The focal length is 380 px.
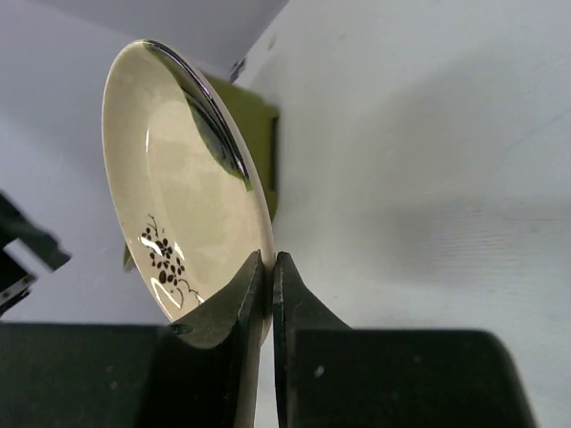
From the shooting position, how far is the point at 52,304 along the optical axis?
760mm

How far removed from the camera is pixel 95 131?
2.685 feet

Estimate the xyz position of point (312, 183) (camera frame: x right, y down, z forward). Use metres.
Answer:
(0.032, -0.036, 0.444)

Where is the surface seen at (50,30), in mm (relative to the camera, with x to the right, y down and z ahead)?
(-498, -390, 793)

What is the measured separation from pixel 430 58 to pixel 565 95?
12.1cm

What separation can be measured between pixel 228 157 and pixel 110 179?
0.379ft

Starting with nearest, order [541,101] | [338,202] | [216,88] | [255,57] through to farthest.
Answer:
[541,101], [338,202], [216,88], [255,57]

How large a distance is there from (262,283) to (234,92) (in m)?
0.48

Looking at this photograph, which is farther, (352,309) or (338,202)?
(338,202)

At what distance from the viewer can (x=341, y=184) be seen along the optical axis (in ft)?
1.27

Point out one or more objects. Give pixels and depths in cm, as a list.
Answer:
- plate (182, 194): 20.7 cm
- bin (263, 155): 55.0 cm

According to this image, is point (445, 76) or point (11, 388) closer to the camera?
point (11, 388)

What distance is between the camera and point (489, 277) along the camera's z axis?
224 mm

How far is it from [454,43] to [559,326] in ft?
0.68

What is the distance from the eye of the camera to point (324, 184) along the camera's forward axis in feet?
1.38

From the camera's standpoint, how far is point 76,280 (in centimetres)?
78.2

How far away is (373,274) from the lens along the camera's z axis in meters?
0.32

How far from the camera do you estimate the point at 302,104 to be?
0.51 metres
